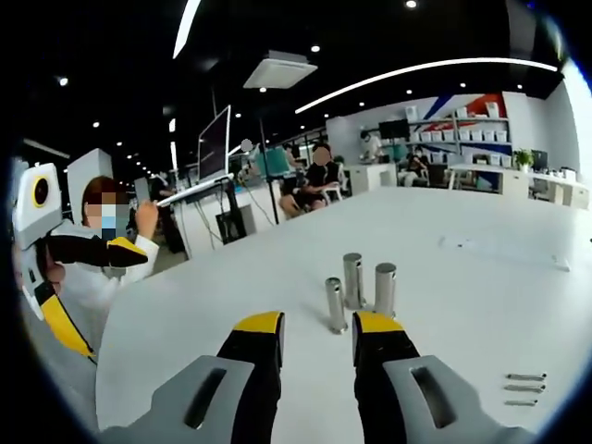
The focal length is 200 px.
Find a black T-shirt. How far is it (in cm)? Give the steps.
Position in the image: (319, 176)
Opposite edges: (306, 175), (337, 173)
Apparent span = √((337 − 306)² + (175 − 173)²) = 31 px
True span ≈ 39.8 cm
Depth = focal length × true span / apparent span = 200 × 39.8 / 31 = 256.8 cm
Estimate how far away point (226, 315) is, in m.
0.218
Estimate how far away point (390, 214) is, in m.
0.517
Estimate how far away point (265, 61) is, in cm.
194.7
